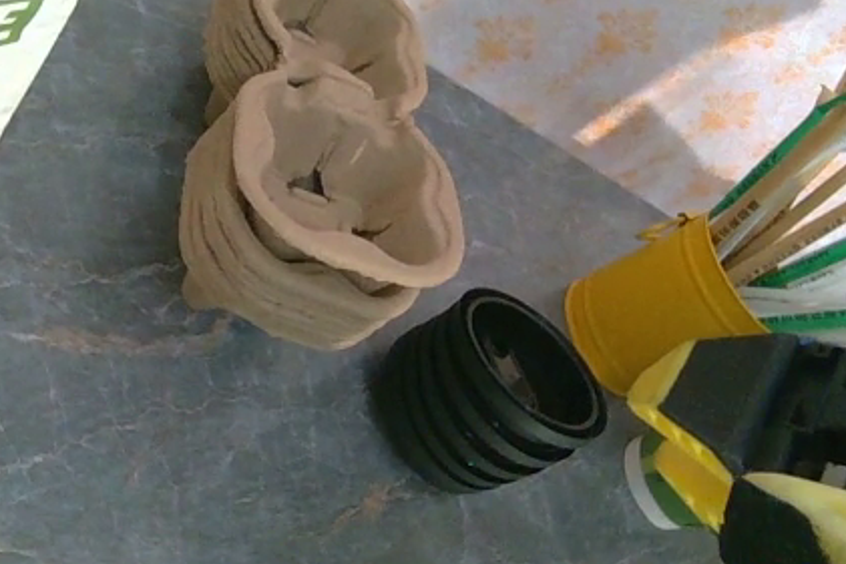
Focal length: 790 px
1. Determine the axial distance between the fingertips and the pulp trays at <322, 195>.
11.0 inches
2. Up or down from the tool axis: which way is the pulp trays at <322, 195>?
down
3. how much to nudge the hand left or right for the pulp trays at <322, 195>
left by 0.2 inches
